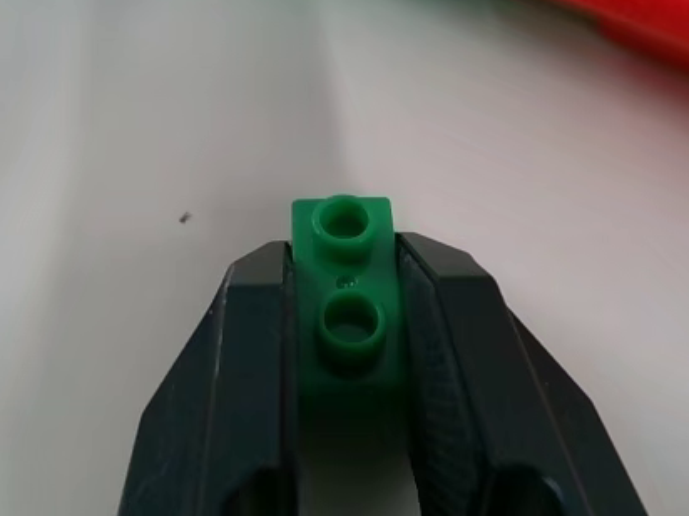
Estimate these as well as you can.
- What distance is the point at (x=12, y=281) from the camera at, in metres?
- Estimated at 0.12 m.
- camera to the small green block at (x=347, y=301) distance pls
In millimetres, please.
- I'd say 86 mm.
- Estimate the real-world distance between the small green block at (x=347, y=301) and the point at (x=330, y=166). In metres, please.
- About 0.05 m.
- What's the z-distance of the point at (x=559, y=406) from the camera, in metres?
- The camera is 0.07 m from the point at (x=559, y=406).
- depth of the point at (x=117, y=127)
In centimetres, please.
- 13 cm, roughly.
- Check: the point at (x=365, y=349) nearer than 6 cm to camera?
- no
